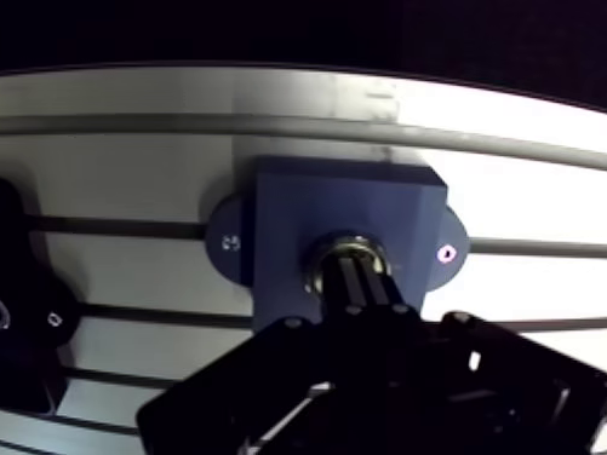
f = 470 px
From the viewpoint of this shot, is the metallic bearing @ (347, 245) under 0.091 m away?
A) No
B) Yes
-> A) No
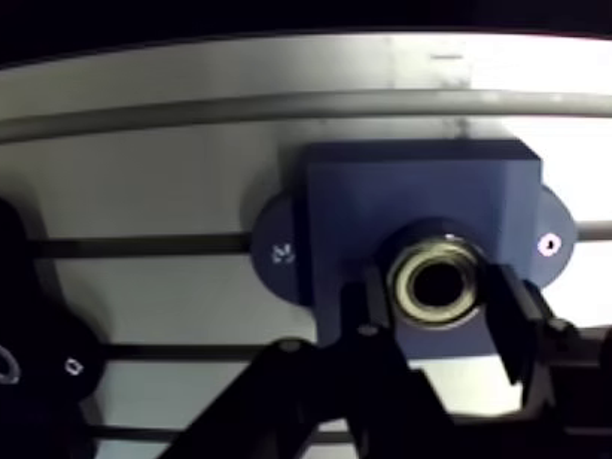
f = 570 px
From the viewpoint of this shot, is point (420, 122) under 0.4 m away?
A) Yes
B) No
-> A) Yes
